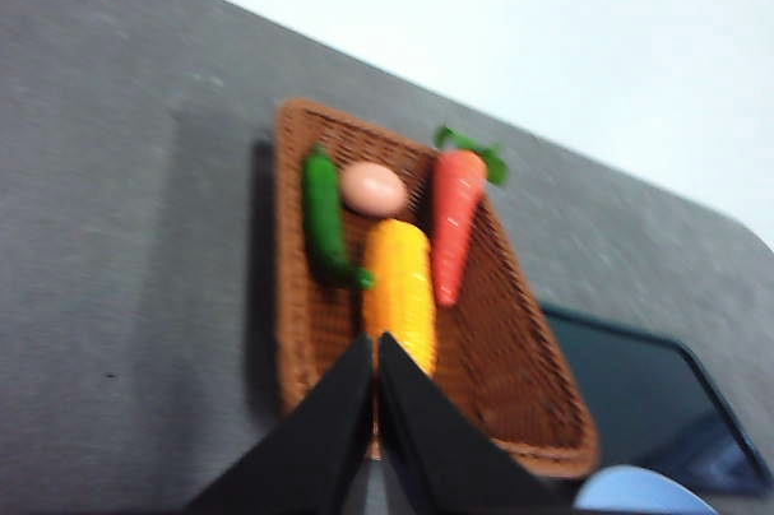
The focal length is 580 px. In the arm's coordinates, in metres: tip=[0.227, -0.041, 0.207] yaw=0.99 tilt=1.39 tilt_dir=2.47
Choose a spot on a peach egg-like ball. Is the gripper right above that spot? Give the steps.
Peach egg-like ball: at (374, 189)
Spot straight below the gripper: below the picture
Gap right in the picture ~ 0.061 m
Gap up in the picture ~ 0.310 m
Picture right, in the arm's axes = (cos(yaw), sin(yaw)) = (cos(0.99), sin(0.99)) = (0.549, 0.836)
Picture up, in the arm's axes = (-sin(yaw), cos(yaw)) = (-0.836, 0.549)
Move = gap right * picture right + gap up * picture up = 0.061 * (0.549, 0.836) + 0.310 * (-0.836, 0.549) = (-0.226, 0.221) m
Target = tip + move = (0.227, -0.041) + (-0.226, 0.221) = (0.001, 0.180) m
Length of the move = sqrt((-0.226)**2 + 0.221**2) = 0.316 m
Lined up (within 0.02 m)? 0.316 >= 0.02, so no
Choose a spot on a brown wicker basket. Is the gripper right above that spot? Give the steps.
Brown wicker basket: at (520, 380)
Spot straight below the gripper: below the picture
Gap right in the picture ~ 0.176 m
Gap up in the picture ~ 0.174 m
Picture right, in the arm's axes = (cos(yaw), sin(yaw)) = (cos(0.99), sin(0.99)) = (0.549, 0.836)
Picture up, in the arm's axes = (-sin(yaw), cos(yaw)) = (-0.836, 0.549)
Move = gap right * picture right + gap up * picture up = 0.176 * (0.549, 0.836) + 0.174 * (-0.836, 0.549) = (-0.049, 0.243) m
Target = tip + move = (0.227, -0.041) + (-0.049, 0.243) = (0.178, 0.202) m
Length of the move = sqrt((-0.049)**2 + 0.243**2) = 0.248 m
Lined up (within 0.02 m)? 0.248 >= 0.02, so no
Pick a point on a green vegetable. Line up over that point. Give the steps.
Green vegetable: at (325, 221)
Spot straight below the gripper: below the picture
Gap right in the picture ~ 0.027 m
Gap up in the picture ~ 0.254 m
Picture right, in the arm's axes = (cos(yaw), sin(yaw)) = (cos(0.99), sin(0.99)) = (0.549, 0.836)
Picture up, in the arm's axes = (-sin(yaw), cos(yaw)) = (-0.836, 0.549)
Move = gap right * picture right + gap up * picture up = 0.027 * (0.549, 0.836) + 0.254 * (-0.836, 0.549) = (-0.198, 0.162) m
Target = tip + move = (0.227, -0.041) + (-0.198, 0.162) = (0.029, 0.121) m
Length of the move = sqrt((-0.198)**2 + 0.162**2) = 0.256 m
Already lined up (within 0.02 m)? 0.256 >= 0.02, so no
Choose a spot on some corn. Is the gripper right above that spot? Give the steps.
Corn: at (398, 291)
Spot straight below the gripper: below the picture
Gap right in the picture ~ 0.075 m
Gap up in the picture ~ 0.189 m
Picture right, in the arm's axes = (cos(yaw), sin(yaw)) = (cos(0.99), sin(0.99)) = (0.549, 0.836)
Picture up, in the arm's axes = (-sin(yaw), cos(yaw)) = (-0.836, 0.549)
Move = gap right * picture right + gap up * picture up = 0.075 * (0.549, 0.836) + 0.189 * (-0.836, 0.549) = (-0.117, 0.166) m
Target = tip + move = (0.227, -0.041) + (-0.117, 0.166) = (0.110, 0.125) m
Length of the move = sqrt((-0.117)**2 + 0.166**2) = 0.203 m
Lined up (within 0.02 m)? 0.203 >= 0.02, so no
